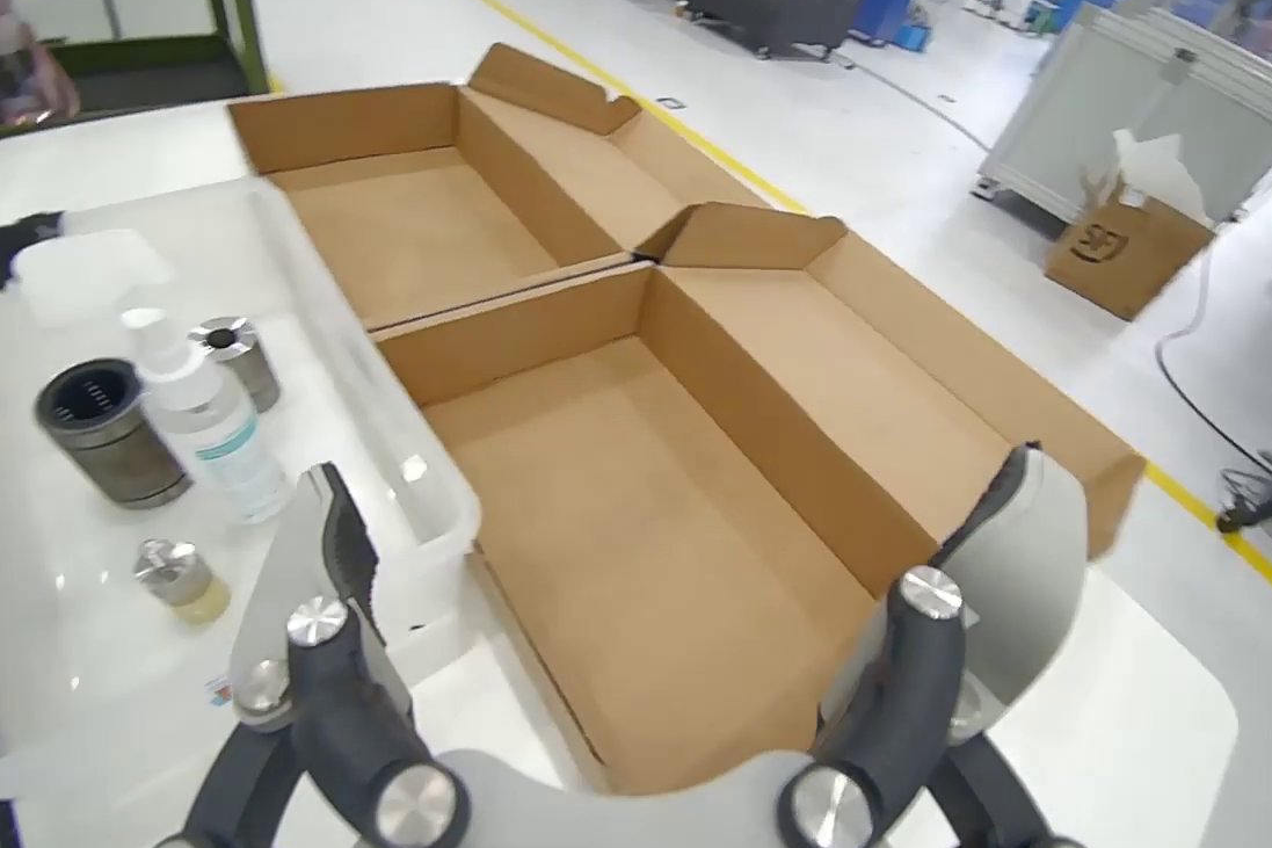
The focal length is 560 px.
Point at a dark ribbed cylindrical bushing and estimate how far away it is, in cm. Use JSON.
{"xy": [113, 429], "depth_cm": 25.9}
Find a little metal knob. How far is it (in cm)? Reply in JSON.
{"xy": [180, 570], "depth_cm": 24.7}
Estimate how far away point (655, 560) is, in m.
0.340
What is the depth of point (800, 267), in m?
0.538
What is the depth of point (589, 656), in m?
0.296
